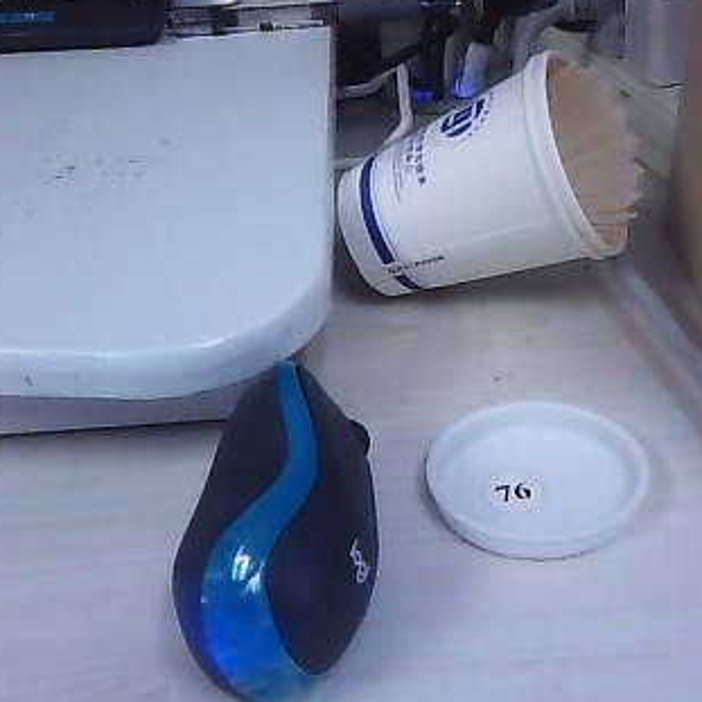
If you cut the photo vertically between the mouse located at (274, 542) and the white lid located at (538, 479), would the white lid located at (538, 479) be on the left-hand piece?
No.
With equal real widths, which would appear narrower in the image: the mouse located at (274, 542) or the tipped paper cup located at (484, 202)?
The tipped paper cup.
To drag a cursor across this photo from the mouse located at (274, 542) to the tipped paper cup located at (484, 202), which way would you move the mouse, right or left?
Right.
